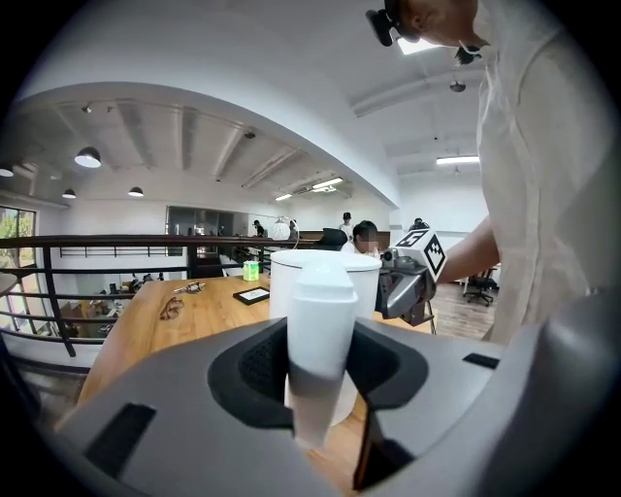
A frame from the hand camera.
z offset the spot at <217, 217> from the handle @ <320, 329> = 17.4 ft.
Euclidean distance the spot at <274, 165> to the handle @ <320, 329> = 16.0 ft.
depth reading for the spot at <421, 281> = 0.6 ft.
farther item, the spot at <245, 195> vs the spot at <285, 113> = The spot at <245, 195>.
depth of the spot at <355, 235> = 3.9 ft.
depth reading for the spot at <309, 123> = 4.7 ft.
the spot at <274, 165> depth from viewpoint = 13.3 ft.
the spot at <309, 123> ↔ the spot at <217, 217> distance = 18.0 ft.
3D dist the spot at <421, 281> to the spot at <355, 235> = 3.5 ft.
